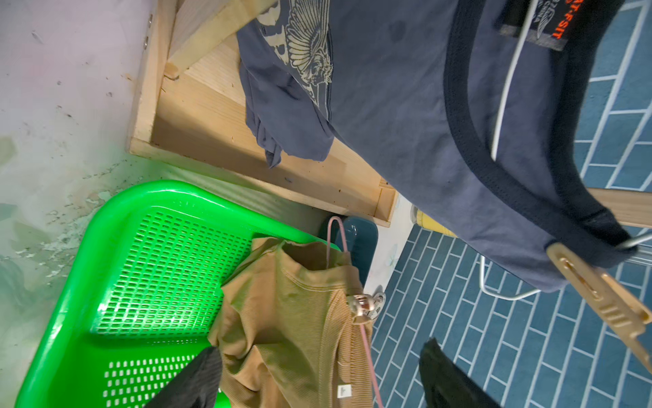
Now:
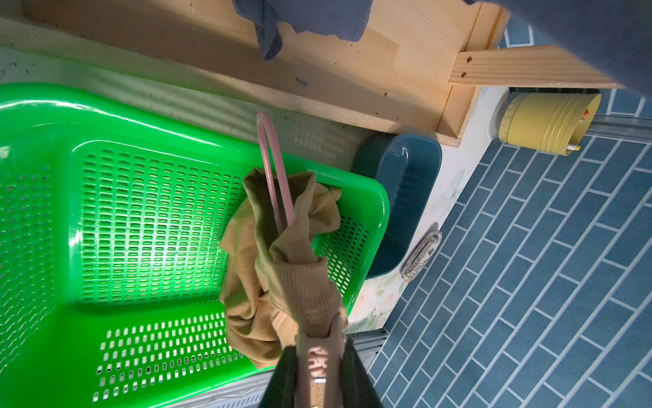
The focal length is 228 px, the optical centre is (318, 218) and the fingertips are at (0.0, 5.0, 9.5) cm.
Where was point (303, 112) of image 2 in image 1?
[290, 199]
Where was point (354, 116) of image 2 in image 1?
[320, 203]
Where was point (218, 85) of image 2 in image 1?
[246, 182]
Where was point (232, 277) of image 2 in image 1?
[227, 318]
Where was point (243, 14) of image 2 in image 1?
[262, 145]
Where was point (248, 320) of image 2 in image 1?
[239, 360]
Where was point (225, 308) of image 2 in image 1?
[219, 346]
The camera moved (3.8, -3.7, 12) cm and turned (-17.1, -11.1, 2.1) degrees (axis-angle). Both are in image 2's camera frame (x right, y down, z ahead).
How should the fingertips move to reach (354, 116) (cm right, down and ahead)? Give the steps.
Same point in image 1: (320, 203)
Lens distortion: small, but non-square pixels can throw off triangulation
Estimated depth ≈ 28.5 cm
Right of the camera ≈ 4.5 cm
Down from the camera ≈ -11.9 cm
From the fingertips = (right, down, depth) - fingertips = (4.5, -11.9, 28.5) - (0.0, 5.0, 9.5) = (4.5, -16.9, 19.0) cm
Between the fingers? no
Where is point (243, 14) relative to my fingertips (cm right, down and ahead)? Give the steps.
Same point in image 1: (262, 145)
Lens distortion: small
Corrected for the turn = (262, 145) rotated by (17.1, 11.1, -2.1) degrees = (298, 65)
Parallax in x = 298 - 243 = 55 px
Pixels from centre = 298 - 318 = -20 px
Depth = (focal length · move right - pixels from centre · move ahead) / parallax = (228 · 3.8 - (-20) · 12) / 55 = (866.4 - (-240)) / 55 = 1106.4 / 55 = 20.1 cm
Right of the camera ≈ -6.6 cm
Down from the camera ≈ -16.8 cm
From the fingertips = (right, down, depth) - fingertips = (-6.6, -16.8, 20.1) - (0.0, 5.0, 9.5) = (-6.6, -21.8, 10.6) cm
Between the fingers? no
